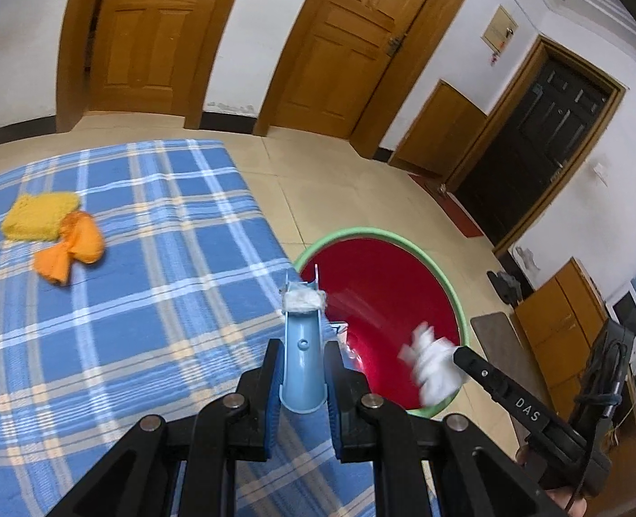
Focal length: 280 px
Find the depth of the blue scoop at x=304, y=357. No need to be exact. Around 11 cm
Need to know the nearer one: the point at x=482, y=235 or the tabletop at x=130, y=267. The tabletop at x=130, y=267
Answer this for the image: the tissue at x=304, y=299 closer to the camera than the point at x=221, y=285? True or false? True
Which of the point at x=173, y=107 or the point at x=345, y=489 is the shorter distance from the camera? The point at x=345, y=489
Of the point at x=310, y=379 and the point at x=426, y=147, which one is farther from the camera? The point at x=426, y=147
What's the depth to the point at x=271, y=48? No need to be exact. Around 123 cm
